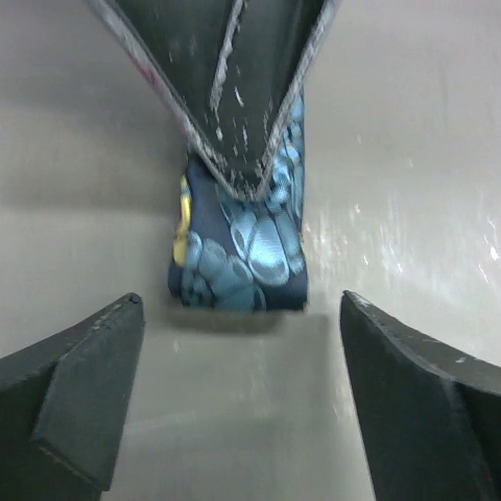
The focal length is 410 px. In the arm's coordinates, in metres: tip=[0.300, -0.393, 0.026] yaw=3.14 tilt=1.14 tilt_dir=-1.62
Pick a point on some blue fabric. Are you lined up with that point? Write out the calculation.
Blue fabric: pixel (244, 263)
Where the gripper would land if lowered straight down: (239, 303)
Error right in the picture ≈ 0.000 m
Error up in the picture ≈ 0.010 m
Picture right, in the arm's axes = (cos(yaw), sin(yaw)) = (cos(3.14), sin(3.14)) = (-1.000, 0.002)
Picture up, in the arm's axes = (-sin(yaw), cos(yaw)) = (-0.002, -1.000)
Move = error right * picture right + error up * picture up = 0.000 * (-1.000, 0.002) + 0.010 * (-0.002, -1.000) = (0.000, -0.010) m
Target = tip + move = (0.300, -0.393) + (0.000, -0.010) = (0.300, -0.403) m
Distance to move = sqrt(0.000^2 + (-0.010)^2) = 0.010 m
Lined up (within 0.02 m)? 0.010 < 0.02, so yes
